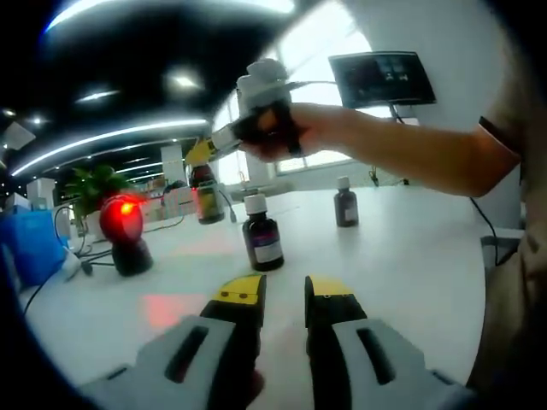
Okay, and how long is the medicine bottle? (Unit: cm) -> 9.9 centimetres
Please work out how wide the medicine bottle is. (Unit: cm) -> 4.5 centimetres
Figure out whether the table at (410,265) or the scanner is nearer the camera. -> the table
